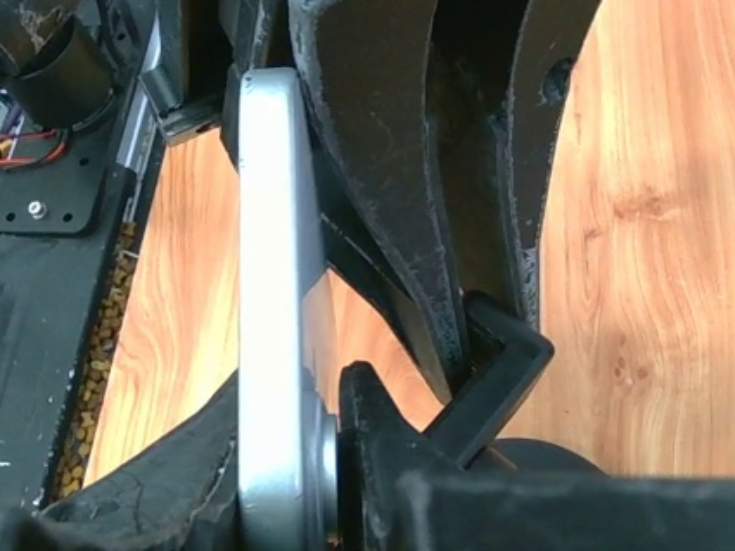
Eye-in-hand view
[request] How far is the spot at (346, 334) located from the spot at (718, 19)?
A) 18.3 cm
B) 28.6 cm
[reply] B
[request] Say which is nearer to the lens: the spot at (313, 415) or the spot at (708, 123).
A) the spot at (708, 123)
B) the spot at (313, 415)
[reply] B
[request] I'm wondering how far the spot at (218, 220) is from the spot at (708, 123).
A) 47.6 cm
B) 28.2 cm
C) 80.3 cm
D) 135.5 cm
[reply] B
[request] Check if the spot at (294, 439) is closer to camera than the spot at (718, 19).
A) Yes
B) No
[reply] A
